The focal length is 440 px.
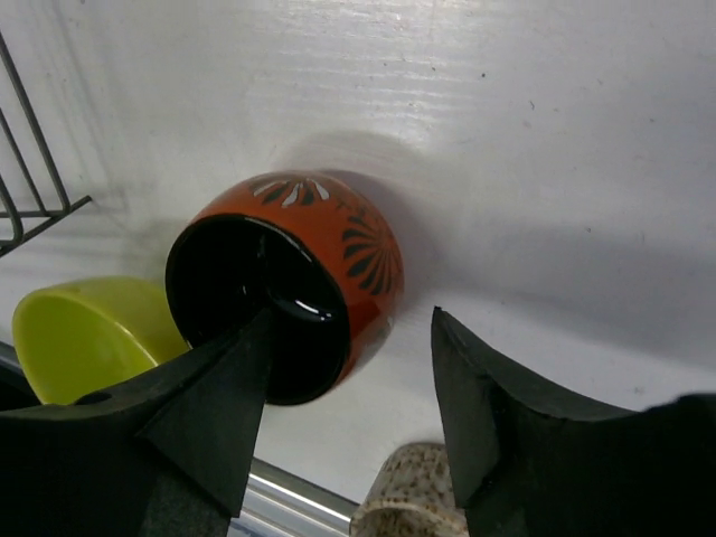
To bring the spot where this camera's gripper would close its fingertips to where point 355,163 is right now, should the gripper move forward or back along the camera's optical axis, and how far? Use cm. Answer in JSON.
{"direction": "forward", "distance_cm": 2.2}

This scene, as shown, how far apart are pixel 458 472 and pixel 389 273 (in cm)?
6.7

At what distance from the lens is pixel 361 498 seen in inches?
10.15

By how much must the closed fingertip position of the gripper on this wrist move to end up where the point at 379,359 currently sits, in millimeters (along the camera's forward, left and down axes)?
(59, -11, 26)

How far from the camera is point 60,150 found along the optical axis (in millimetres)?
231

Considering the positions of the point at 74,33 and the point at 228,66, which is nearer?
the point at 228,66

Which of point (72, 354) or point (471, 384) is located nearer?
point (471, 384)

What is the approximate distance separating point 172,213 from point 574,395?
20.1 cm

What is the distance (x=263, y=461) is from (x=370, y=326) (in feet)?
0.631

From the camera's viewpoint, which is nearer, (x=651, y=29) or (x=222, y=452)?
(x=222, y=452)

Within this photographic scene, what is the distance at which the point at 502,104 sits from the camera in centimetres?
14.3

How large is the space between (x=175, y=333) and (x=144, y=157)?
88 mm

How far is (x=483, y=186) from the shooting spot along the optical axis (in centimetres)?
15.6

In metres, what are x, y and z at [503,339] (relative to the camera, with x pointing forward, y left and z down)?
(0.179, -0.056, 0.030)

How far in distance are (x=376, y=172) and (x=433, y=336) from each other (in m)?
0.068

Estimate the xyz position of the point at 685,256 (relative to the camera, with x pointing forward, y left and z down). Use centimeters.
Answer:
(14.1, -10.3, -0.3)

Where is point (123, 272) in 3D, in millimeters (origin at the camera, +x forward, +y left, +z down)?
(254, 142, 3)

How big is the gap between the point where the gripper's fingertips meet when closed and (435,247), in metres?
0.048

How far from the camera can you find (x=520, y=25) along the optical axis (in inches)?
5.21

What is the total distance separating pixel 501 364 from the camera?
9.5 cm

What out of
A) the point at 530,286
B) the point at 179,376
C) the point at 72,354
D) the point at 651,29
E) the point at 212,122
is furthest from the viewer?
the point at 72,354

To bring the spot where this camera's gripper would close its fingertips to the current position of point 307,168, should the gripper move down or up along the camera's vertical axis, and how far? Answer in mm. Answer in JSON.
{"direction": "up", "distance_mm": 59}

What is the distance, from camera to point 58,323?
0.726 feet

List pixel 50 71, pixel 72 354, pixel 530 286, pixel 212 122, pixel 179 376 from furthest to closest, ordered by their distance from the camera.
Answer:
pixel 72 354 → pixel 50 71 → pixel 212 122 → pixel 530 286 → pixel 179 376

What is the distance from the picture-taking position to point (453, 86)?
0.147 metres

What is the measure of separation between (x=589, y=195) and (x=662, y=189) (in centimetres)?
2.1

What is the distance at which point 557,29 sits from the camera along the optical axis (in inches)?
5.09
